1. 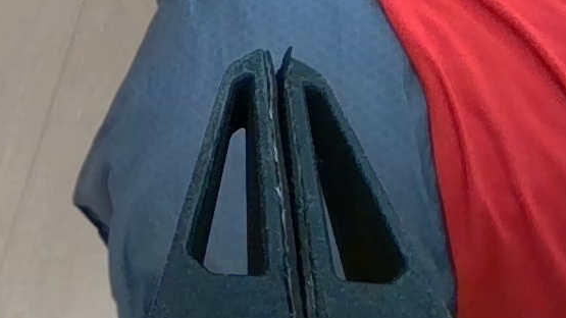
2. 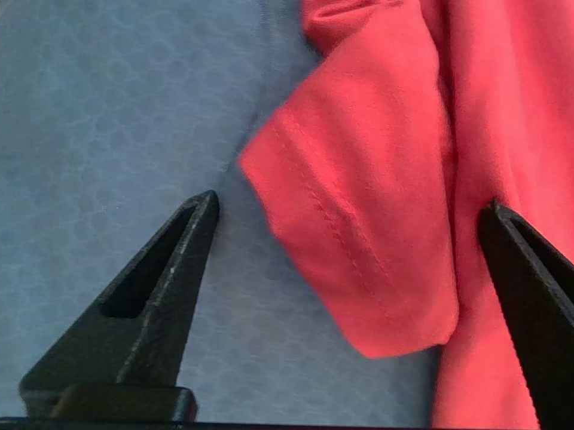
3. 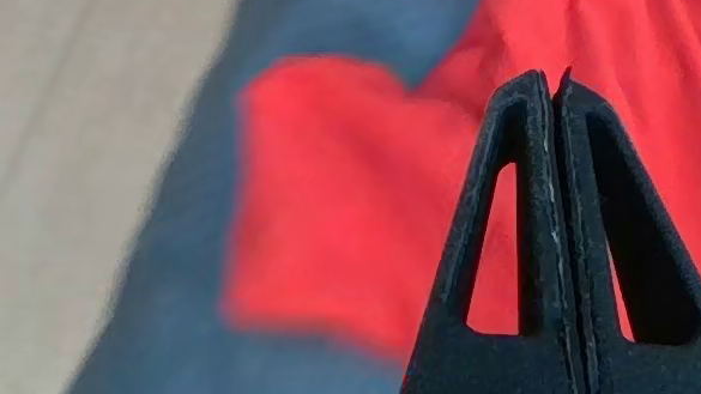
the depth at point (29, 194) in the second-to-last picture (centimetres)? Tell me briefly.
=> Estimated at 13.7 cm.
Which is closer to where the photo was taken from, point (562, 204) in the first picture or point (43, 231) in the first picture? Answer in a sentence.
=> That's point (562, 204) in the first picture.
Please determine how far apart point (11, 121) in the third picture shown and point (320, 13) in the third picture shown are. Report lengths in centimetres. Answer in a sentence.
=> My estimate is 73.0 cm.
